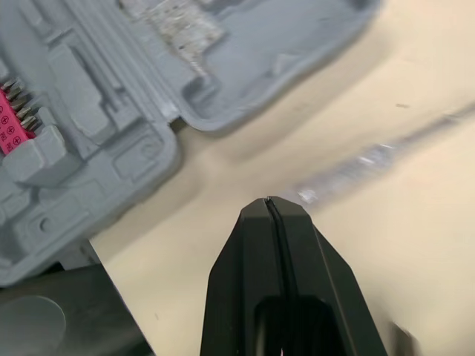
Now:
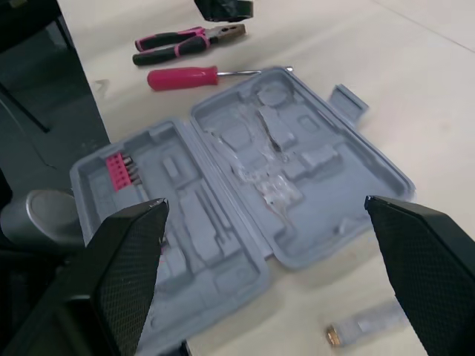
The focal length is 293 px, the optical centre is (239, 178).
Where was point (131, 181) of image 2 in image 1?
out of view
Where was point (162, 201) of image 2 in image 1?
on the gripper
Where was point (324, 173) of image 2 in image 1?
out of view
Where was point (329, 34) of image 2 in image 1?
out of view
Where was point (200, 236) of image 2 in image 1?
[81, 107]
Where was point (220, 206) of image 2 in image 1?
[106, 60]
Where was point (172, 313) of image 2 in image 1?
[61, 211]
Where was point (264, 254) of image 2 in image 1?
[168, 118]
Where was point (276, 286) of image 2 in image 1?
[194, 161]
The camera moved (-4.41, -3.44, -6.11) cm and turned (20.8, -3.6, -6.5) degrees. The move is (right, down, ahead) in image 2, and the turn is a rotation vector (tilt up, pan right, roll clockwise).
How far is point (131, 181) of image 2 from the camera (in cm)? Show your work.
Match in image 1: out of view, so can't triangulate
Depth ≈ 27.5 cm
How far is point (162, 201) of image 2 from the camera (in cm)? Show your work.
Match in image 1: it moves with the camera, so can't triangulate
Depth ≈ 9.9 cm
